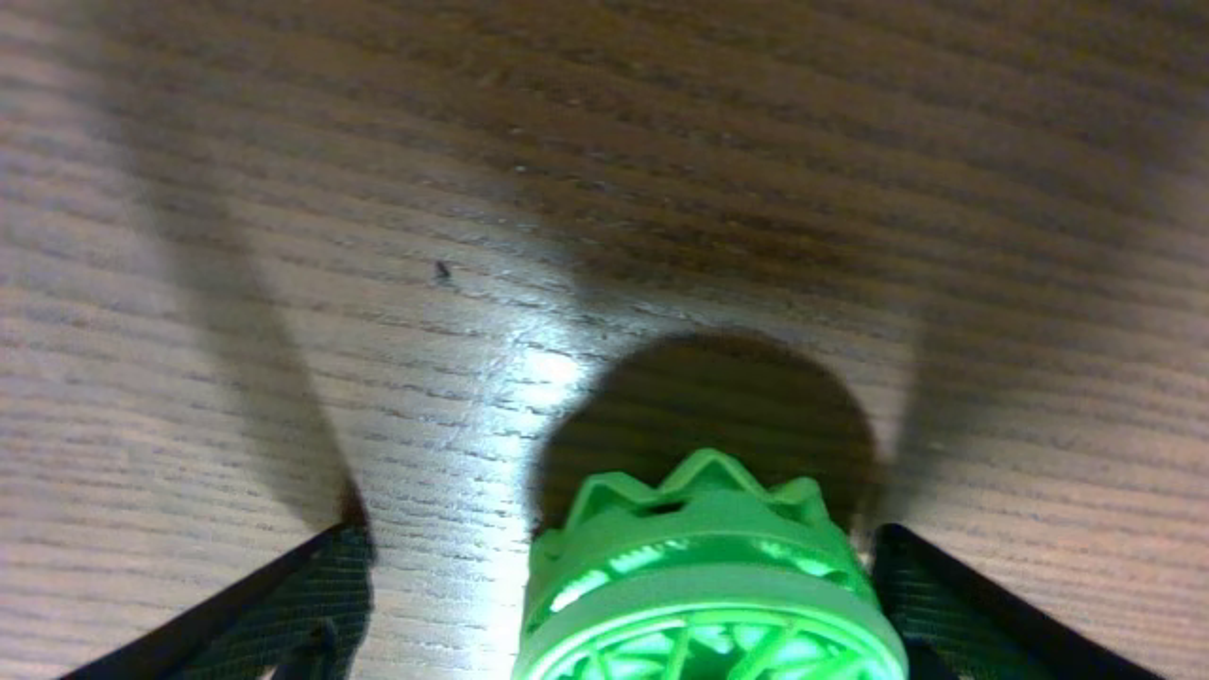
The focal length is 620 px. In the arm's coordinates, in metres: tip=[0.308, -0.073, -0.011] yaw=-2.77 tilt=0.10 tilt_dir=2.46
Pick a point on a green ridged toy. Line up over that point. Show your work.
Green ridged toy: at (699, 582)
Going straight down, the gripper lands at: (602, 547)
Error right in the picture ≈ 0.009 m
Error up in the picture ≈ 0.022 m (measured parallel to the ground, though from here the point appears below the landing spot)
Picture right, in the arm's axes = (cos(yaw), sin(yaw)) = (cos(-2.77), sin(-2.77)) = (-0.932, -0.363)
Picture up, in the arm's axes = (-sin(yaw), cos(yaw)) = (0.363, -0.932)
Move = error right · picture right + error up · picture up = 0.009 · (-0.932, -0.363) + 0.022 · (0.363, -0.932) = (0.000, -0.024) m
Target = tip + move = (0.308, -0.073) + (0.000, -0.024) = (0.308, -0.097) m
Length of the move = √(0.000² + (-0.024)²) = 0.024 m
Lined up before moving (within 0.02 m)? 0.024 ≥ 0.02, so no
